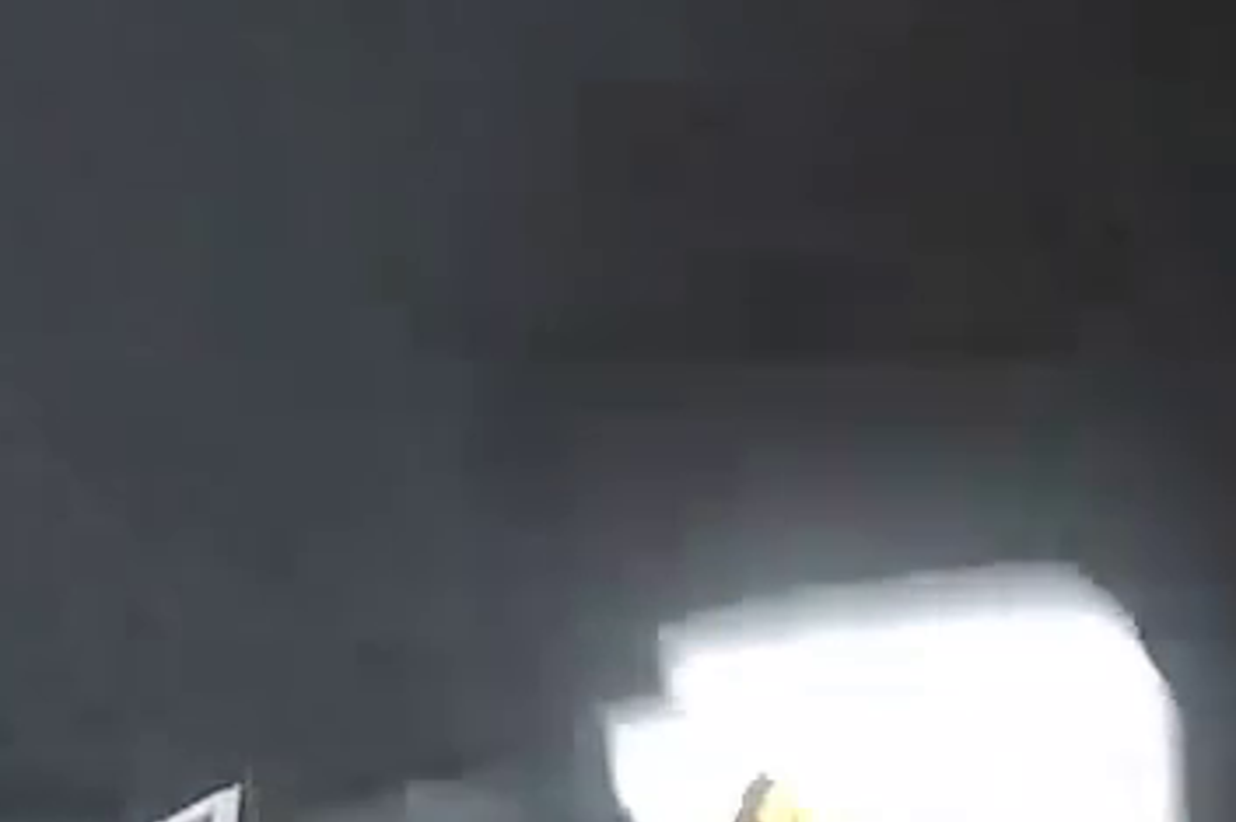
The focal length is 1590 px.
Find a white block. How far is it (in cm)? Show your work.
Pixel: (919, 746)
Opposite edges: (611, 778), (1182, 762)
Size in pixels = sqrt((1182 - 611)**2 + (778 - 762)**2) = 571 px
Actual size ~ 6.7 cm
Distance from the camera = focal length * actual size / size in pixels = 1590 * 6.7 / 571 = 18.7 cm
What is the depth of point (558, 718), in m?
0.186
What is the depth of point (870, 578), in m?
0.183
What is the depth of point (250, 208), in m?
0.170
